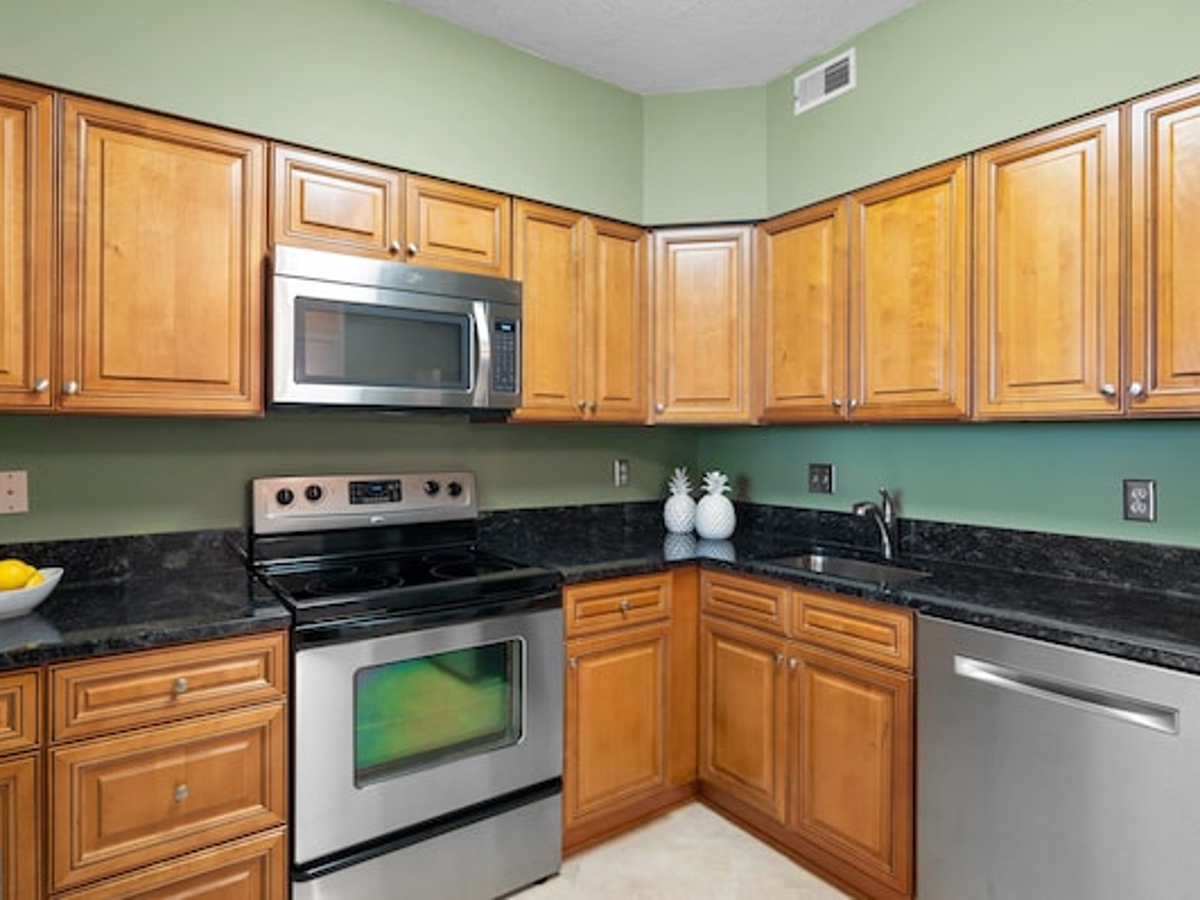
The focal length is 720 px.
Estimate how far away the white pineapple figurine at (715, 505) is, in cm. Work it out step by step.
Endpoints: (715, 470), (715, 540)
True size: about 28.9 cm
Size in pixels = 540 - 470 = 70 px
Distance = focal length * true size / size in pixels = 720 * 28.9 / 70 = 297.3 cm
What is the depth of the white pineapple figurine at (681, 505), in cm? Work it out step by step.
Endpoints: (682, 467), (677, 535)
True size: about 28.8 cm
Size in pixels = sqrt((682 - 677)^2 + (535 - 467)^2) = 68 px
Distance = focal length * true size / size in pixels = 720 * 28.8 / 68 = 304.9 cm
